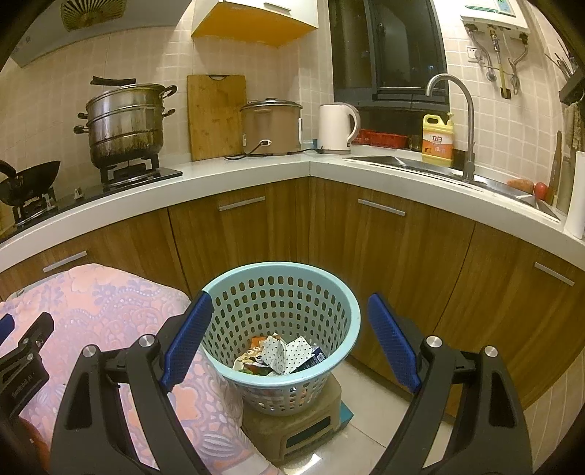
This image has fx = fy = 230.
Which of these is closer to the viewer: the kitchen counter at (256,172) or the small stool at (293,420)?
small stool
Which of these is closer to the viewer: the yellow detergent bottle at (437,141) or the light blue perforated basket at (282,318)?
light blue perforated basket
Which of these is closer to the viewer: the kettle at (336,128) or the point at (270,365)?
point at (270,365)
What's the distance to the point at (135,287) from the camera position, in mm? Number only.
276
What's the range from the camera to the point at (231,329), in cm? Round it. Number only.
43
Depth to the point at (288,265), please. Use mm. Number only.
443
